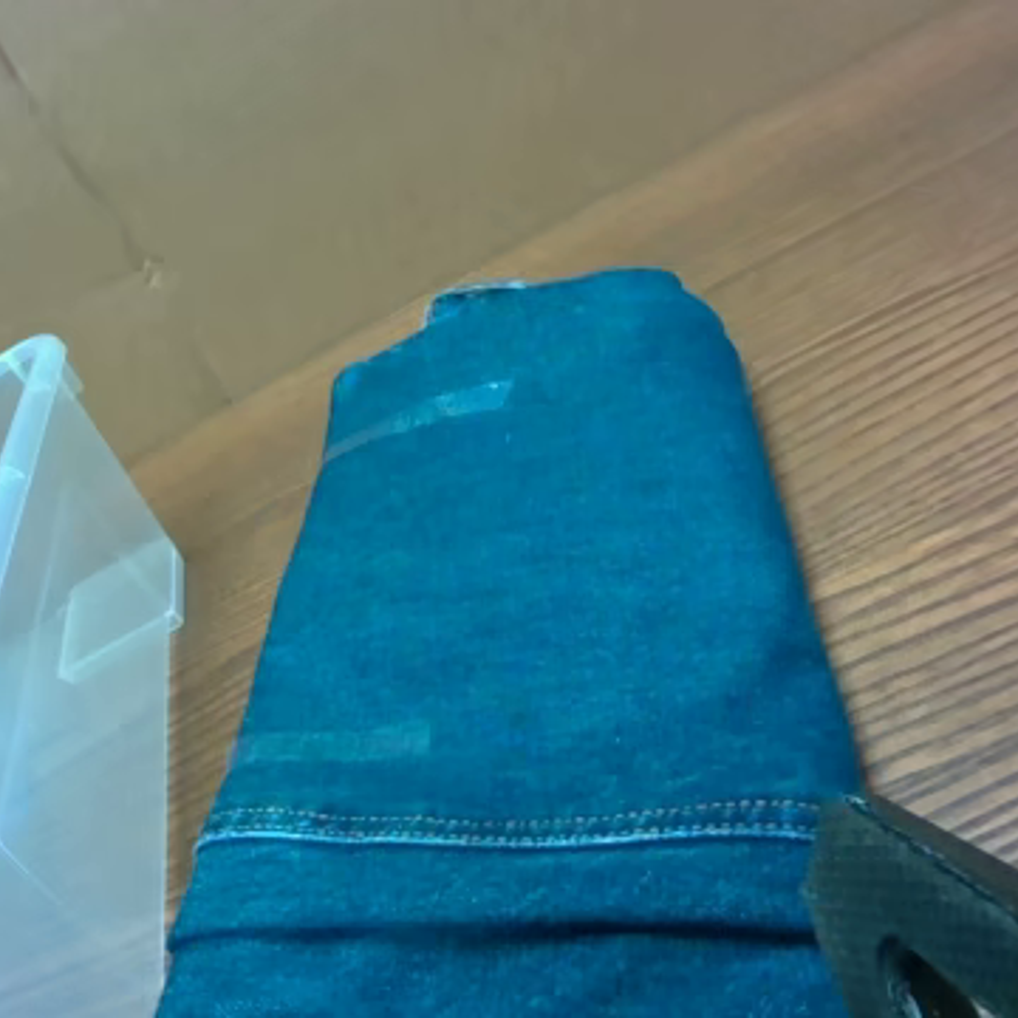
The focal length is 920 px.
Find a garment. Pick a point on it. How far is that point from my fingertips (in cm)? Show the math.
Where the fingertips would meet: pixel (380, 842), depth ≈ 9.5 cm
Garment: pixel (544, 750), depth ≈ 24.6 cm
Forward = object depth − fingertip depth = 24.6 − 9.5 = 15.1 cm
Right of the fingertips ≈ 4.4 cm
Down from the fingertips ≈ 3.1 cm
Distance = √(forward² + right² + down²) = √(15.1² + 4.4² + 3.1²) = 16.0 cm
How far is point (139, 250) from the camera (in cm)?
59.0
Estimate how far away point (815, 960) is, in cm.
18.7
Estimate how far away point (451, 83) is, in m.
0.57
